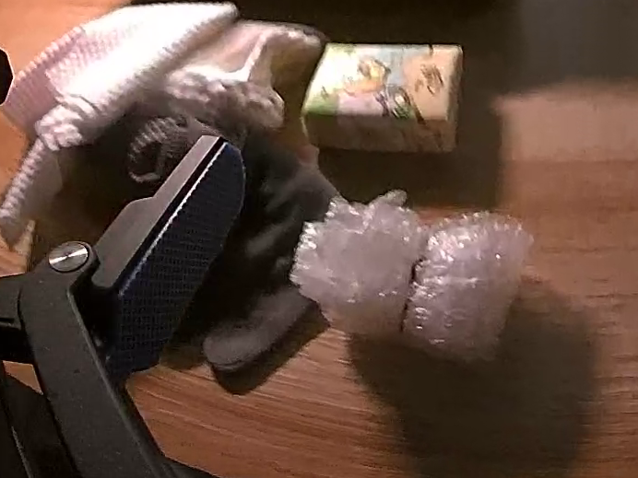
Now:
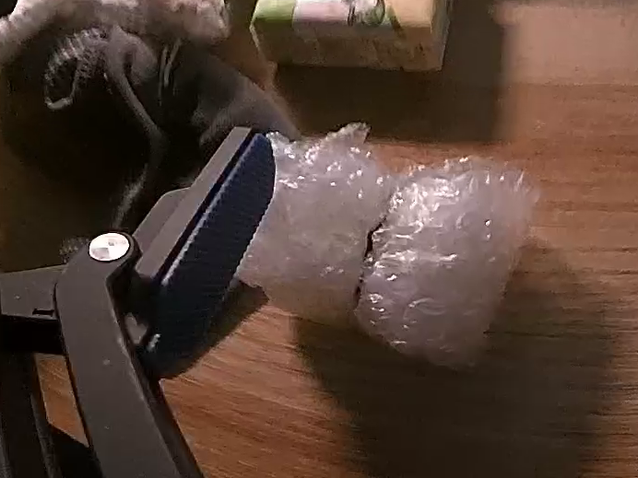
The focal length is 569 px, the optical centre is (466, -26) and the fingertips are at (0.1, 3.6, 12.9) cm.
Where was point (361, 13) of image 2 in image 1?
[392, 109]
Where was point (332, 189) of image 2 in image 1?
[386, 235]
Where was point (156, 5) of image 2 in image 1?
[227, 101]
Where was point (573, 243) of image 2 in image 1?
[559, 276]
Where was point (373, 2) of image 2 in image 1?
[401, 100]
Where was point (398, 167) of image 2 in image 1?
[430, 220]
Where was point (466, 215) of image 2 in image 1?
[483, 251]
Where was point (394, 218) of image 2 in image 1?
[430, 255]
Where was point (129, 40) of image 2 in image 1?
[203, 128]
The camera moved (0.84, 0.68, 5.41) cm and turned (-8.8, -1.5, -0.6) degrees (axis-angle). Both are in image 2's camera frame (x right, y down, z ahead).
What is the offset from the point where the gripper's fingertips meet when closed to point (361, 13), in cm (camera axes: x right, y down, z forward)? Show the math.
Same point in image 1: (392, 109)
Lens distortion: small
With the camera's turn undone = (392, 109) rotated by (8.8, 1.5, 0.6) degrees = (408, 18)
Shift in x = 408 - 361 = 47 px
Pixels from centre = 408 - 466 = -58 px
Depth = (focal length × move right - pixels from centre × move ahead) / shift = (569 × 0.84 - (-58) × 5.41) / 47 = (477.96 - (-313.78)) / 47 = 791.74 / 47 = 16.8 cm
Right of the camera = (x - centre x) × depth / focal length = (361 - 466) × 16.8 / 569 = -3.1 cm
Down from the camera = (y - centre y) × depth / focal length = (13 - (-26)) × 16.8 / 569 = 1.2 cm
Offset = (right, down, depth) - fingertips = (-3.1, 1.2, 16.8) - (0.1, 3.6, 12.9) = (-3.2, -2.4, 3.9) cm
Between the fingers? no
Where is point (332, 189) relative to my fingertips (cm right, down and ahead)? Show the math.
Same point in image 1: (386, 235)
Lens distortion: large, but it mostly cancels out here
With the camera's turn undone = (386, 235) rotated by (8.8, 1.5, 0.6) degrees = (403, 134)
Shift in x = 403 - 332 = 71 px
Pixels from centre = 403 - 466 = -63 px
Depth = (focal length × move right - pixels from centre × move ahead) / shift = (569 × 0.84 - (-63) × 5.41) / 71 = (477.96 - (-340.83)) / 71 = 818.79 / 71 = 11.5 cm
Right of the camera ≈ -2.9 cm
Down from the camera ≈ 4.7 cm
Offset = (right, down, depth) - fingertips = (-2.9, 4.7, 11.5) - (0.1, 3.6, 12.9) = (-3.0, 1.1, -1.4) cm
Between the fingers? maybe
